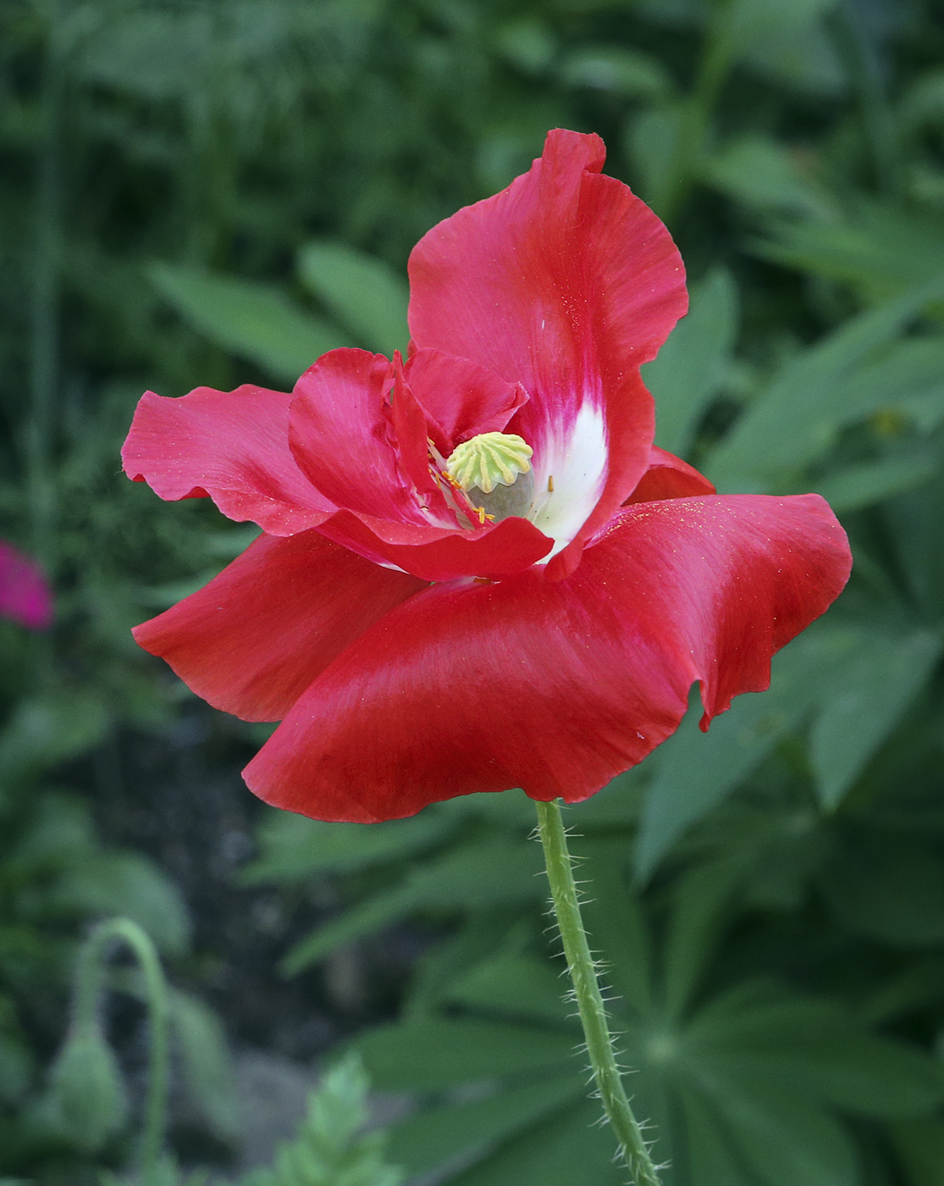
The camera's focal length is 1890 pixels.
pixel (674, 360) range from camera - 16.2 inches
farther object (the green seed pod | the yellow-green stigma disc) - the green seed pod
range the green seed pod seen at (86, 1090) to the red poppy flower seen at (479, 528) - 5.8 inches
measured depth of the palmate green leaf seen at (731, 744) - 14.1 inches
